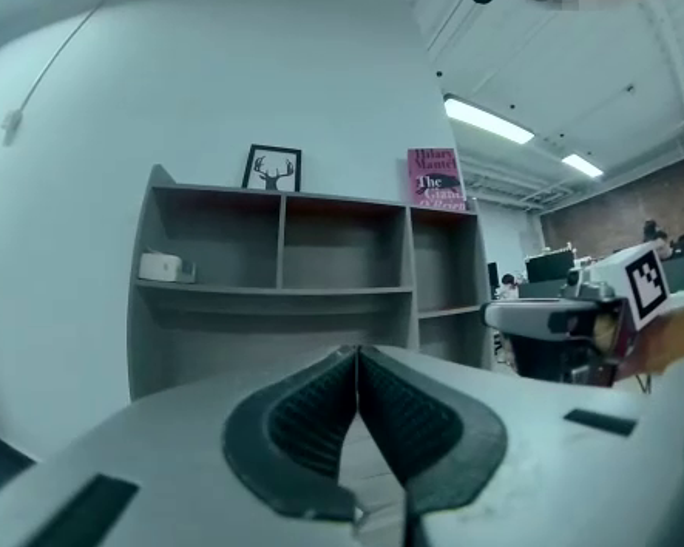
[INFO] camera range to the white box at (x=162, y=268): 16.5 in
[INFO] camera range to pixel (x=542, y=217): 165.2 in
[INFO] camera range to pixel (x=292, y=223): 24.1 in
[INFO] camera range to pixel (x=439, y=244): 28.5 in
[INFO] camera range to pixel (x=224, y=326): 21.7 in
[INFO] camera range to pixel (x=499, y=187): 140.1 in
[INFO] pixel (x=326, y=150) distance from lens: 26.1 in
